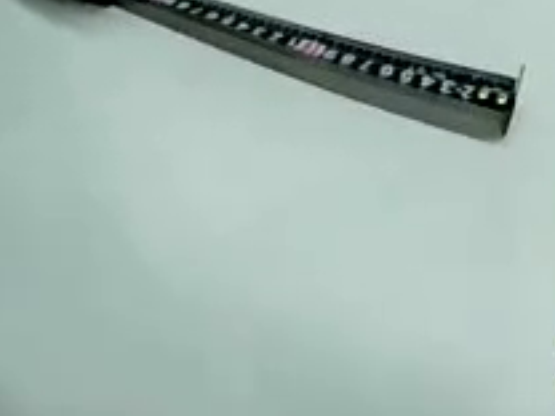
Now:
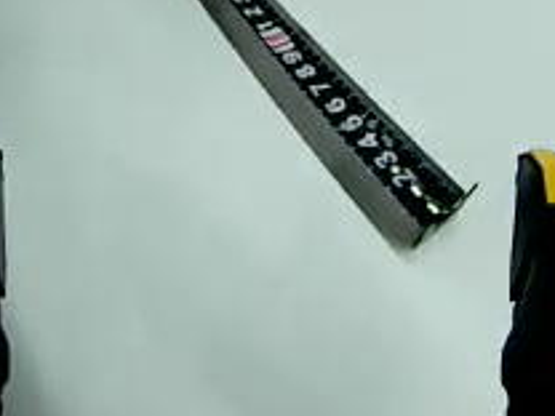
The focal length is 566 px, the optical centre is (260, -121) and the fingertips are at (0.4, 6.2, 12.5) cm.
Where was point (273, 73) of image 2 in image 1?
[323, 73]
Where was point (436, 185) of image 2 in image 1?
[493, 84]
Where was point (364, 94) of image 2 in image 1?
[402, 53]
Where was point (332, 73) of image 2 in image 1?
[368, 51]
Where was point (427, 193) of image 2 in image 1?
[492, 91]
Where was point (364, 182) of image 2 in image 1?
[438, 109]
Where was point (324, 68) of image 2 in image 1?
[360, 50]
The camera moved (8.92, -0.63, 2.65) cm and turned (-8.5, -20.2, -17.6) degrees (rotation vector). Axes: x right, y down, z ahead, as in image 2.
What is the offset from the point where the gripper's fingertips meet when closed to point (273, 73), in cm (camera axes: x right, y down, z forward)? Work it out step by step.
In image 1: (323, 73)
Lens distortion: small
With the camera's turn undone = (323, 73) rotated by (8.5, 20.2, 17.6) degrees = (477, 38)
Disparity in x = 477 - 273 = 204 px
Pixels from centre = 477 - 260 = 217 px
Depth = (focal length · move right - pixels from centre · move ahead) / disparity = (566 · 8.92 - 217 · 2.65) / 204 = (5048.72 - 575.05) / 204 = 4473.67 / 204 = 21.9 cm
Right of the camera ≈ 0.5 cm
Down from the camera ≈ 7.8 cm
Offset = (right, down, depth) - fingertips = (0.5, 7.8, 21.9) - (0.4, 6.2, 12.5) = (0.1, 1.6, 9.4) cm
Is that point where the fingertips would close? no
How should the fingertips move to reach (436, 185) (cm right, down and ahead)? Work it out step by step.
In image 1: (493, 84)
Lens distortion: noticeable, but triangulation still works here
With the camera's turn undone = (493, 84) rotated by (8.5, 20.2, 17.6) degrees = (671, 129)
Disparity in x = 671 - 436 = 235 px
Pixels from centre = 671 - 260 = 411 px
Depth = (focal length · move right - pixels from centre · move ahead) / disparity = (566 · 8.92 - 411 · 2.65) / 235 = (5048.72 - 1089.15) / 235 = 3959.57 / 235 = 16.8 cm
Right of the camera ≈ 6.1 cm
Down from the camera ≈ 10.5 cm
Offset = (right, down, depth) - fingertips = (6.1, 10.5, 16.8) - (0.4, 6.2, 12.5) = (5.7, 4.3, 4.3) cm
Is that point where the fingertips would close? no
